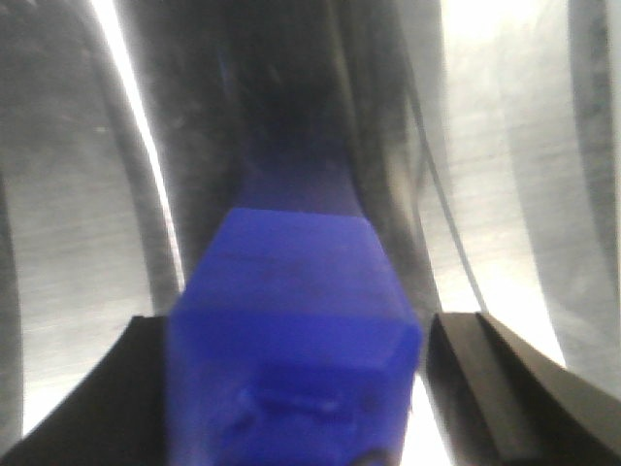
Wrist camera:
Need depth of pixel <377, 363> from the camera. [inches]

The depth is 2.8 in.

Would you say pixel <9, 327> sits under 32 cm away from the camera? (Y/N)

Y

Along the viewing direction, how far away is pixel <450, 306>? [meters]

0.165 m, roughly.

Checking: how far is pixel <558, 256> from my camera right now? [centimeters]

About 16.5 cm.

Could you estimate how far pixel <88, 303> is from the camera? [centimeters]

Around 15.8 cm.

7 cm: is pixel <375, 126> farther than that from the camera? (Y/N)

Y

